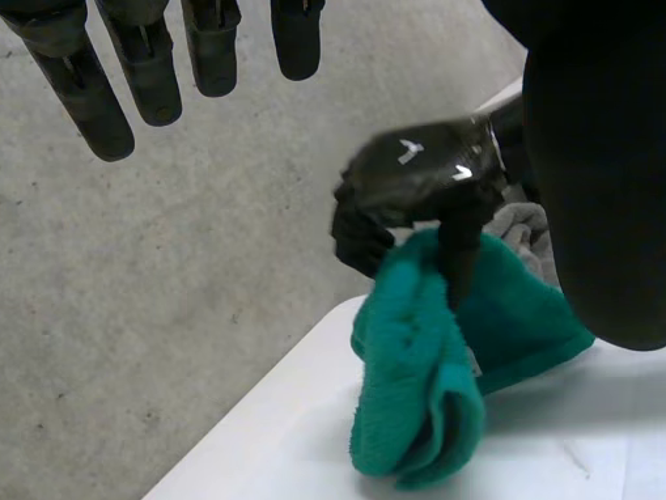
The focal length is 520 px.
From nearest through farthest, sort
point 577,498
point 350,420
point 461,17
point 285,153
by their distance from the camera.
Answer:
point 577,498, point 350,420, point 285,153, point 461,17

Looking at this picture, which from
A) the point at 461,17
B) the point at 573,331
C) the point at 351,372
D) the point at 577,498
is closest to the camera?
the point at 577,498

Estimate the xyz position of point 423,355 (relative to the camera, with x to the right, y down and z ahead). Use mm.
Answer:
(59, 69, 334)

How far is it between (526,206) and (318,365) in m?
0.362

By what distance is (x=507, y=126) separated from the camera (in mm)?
349

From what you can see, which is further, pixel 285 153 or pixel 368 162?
pixel 285 153

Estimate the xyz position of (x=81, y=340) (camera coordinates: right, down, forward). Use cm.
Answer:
(-31.3, 11.3, 62.2)

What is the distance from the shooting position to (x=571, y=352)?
1.530 ft

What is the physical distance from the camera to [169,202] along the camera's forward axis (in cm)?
77.0

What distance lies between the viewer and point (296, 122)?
40.97 inches

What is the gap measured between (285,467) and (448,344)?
285mm

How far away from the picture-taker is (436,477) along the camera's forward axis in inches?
14.99

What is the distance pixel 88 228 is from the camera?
665 mm

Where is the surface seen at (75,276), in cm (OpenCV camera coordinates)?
(-32.7, 3.4, 63.6)

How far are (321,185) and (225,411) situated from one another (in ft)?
1.630

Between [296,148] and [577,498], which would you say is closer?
[577,498]

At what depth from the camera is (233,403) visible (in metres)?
0.766

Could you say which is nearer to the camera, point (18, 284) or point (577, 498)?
point (577, 498)

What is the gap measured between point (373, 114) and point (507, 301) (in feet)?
2.984

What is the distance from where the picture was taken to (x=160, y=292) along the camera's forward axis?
72.1cm

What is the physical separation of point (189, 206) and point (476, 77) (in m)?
1.384

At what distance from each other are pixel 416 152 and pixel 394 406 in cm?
17.1

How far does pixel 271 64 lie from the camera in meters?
1.022
